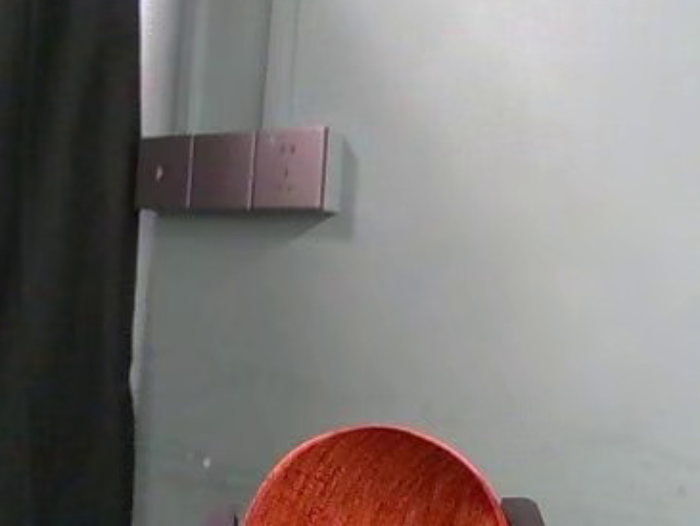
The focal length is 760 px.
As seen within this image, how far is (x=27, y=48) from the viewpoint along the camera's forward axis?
32.53 inches

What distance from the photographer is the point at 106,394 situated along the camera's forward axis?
88.7cm

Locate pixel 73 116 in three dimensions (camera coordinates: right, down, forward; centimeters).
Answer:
(-32.2, -17.1, 86.4)

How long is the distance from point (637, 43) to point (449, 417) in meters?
0.38

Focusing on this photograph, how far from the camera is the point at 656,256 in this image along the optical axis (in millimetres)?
654

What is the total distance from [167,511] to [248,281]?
29.5 centimetres

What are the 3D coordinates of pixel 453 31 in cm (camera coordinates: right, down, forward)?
(10.3, -23.0, 75.4)

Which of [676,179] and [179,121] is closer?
[676,179]

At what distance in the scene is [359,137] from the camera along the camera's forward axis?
0.80 m

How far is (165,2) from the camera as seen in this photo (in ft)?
2.98

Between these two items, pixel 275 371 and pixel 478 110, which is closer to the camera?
pixel 478 110

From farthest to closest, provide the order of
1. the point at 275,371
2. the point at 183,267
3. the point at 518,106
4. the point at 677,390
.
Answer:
1. the point at 183,267
2. the point at 275,371
3. the point at 518,106
4. the point at 677,390

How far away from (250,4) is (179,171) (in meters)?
0.21

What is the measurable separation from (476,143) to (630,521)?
0.36 m

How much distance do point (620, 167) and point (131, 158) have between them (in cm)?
55.1

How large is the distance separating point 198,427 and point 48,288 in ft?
0.77

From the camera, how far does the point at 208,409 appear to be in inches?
34.25

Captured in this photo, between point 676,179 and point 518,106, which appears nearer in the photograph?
point 676,179

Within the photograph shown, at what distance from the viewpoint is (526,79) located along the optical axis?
71.6 cm

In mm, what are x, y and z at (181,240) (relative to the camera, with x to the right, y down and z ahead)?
(-204, -27, 904)

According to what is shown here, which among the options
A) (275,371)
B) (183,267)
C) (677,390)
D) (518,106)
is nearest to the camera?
(677,390)

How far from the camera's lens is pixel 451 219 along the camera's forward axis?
2.438 feet

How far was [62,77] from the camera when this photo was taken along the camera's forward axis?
854 mm
